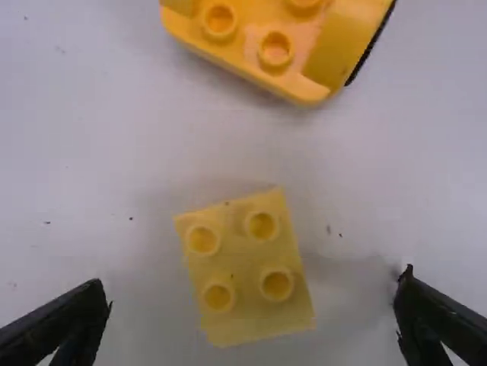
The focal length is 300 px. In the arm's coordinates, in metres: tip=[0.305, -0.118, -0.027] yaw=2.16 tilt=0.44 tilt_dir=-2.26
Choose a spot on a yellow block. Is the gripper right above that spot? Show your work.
Yellow block: pixel (242, 257)
Spot straight below the gripper: (251, 293)
Offset right in the picture ≈ -0.001 m
Offset up in the picture ≈ 0.015 m
Picture right, in the arm's axes = (cos(yaw), sin(yaw)) = (cos(2.16), sin(2.16)) = (-0.556, 0.831)
Picture up, in the arm's axes = (-sin(yaw), cos(yaw)) = (-0.831, -0.556)
Move = offset right × picture right + offset up × picture up = -0.001 × (-0.556, 0.831) + 0.015 × (-0.831, -0.556) = (-0.012, -0.009) m
Goal = tip + move = (0.305, -0.118) + (-0.012, -0.009) = (0.293, -0.127) m
Length of the move = √((-0.012)² + (-0.009)²) = 0.015 m
Lined up (within 0.02 m)? 0.015 < 0.02, so yes
